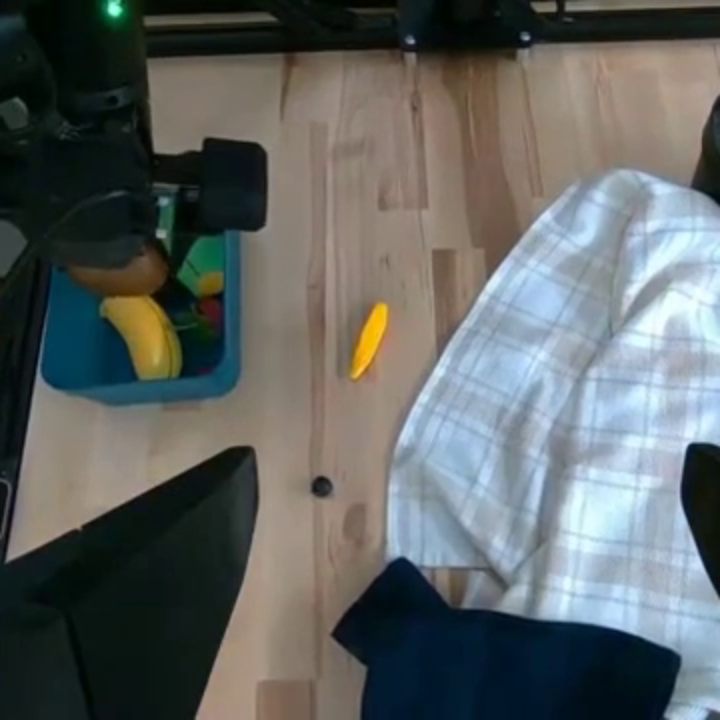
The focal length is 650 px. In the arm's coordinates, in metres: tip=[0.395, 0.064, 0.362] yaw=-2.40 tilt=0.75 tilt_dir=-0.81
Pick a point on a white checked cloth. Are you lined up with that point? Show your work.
White checked cloth: at (611, 363)
Spot straight below the gripper: (443, 590)
Gap right in the image ≈ 0.129 m
Gap up in the image ≈ 0.161 m
Image right, in the arm's axes = (cos(yaw), sin(yaw)) = (cos(-2.40), sin(-2.40)) = (-0.737, -0.675)
Image up, in the arm's axes = (-sin(yaw), cos(yaw)) = (0.675, -0.737)
Move = gap right × image right + gap up × image up = 0.129 × (-0.737, -0.675) + 0.161 × (0.675, -0.737) = (0.014, -0.206) m
Target = tip + move = (0.395, 0.064) + (0.014, -0.206) = (0.409, -0.142) m
Length of the move = √(0.014² + (-0.206)²) = 0.206 m
Lined up (within 0.02 m)? 0.206 ≥ 0.02, so no
